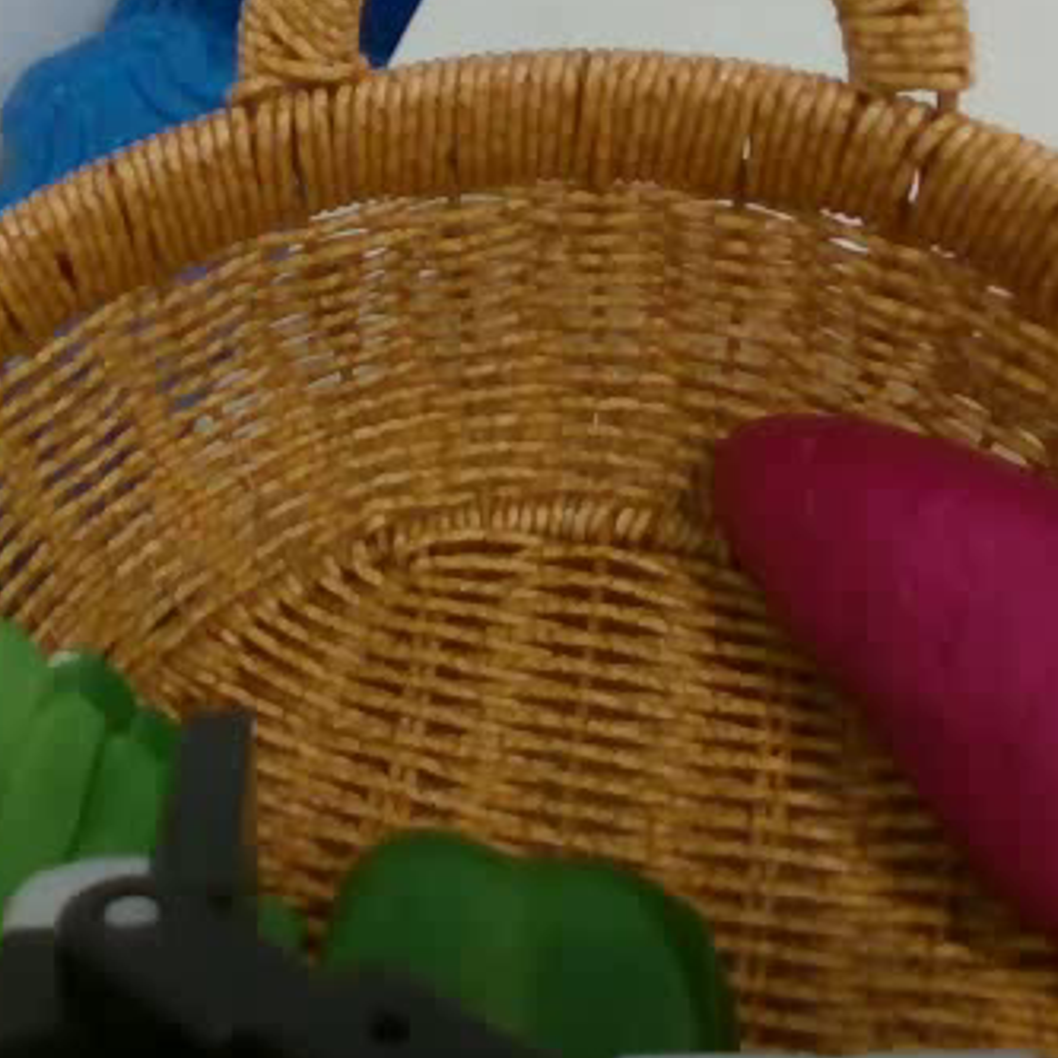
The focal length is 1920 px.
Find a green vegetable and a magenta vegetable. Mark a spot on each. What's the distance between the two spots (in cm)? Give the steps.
Green vegetable: at (535, 938), depth ≈ 24.0 cm
Magenta vegetable: at (999, 643), depth ≈ 26.2 cm
Offset in the image plane ≈ 7.4 cm
Depth offset = 26.2 − 24.0 = 2.2 cm
Distance = √(offset in the image plane² + depth offset²) = √(7.4² + 2.2²) = 7.7 cm
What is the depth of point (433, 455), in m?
0.343
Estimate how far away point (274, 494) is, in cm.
34.2
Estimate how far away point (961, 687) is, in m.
0.264
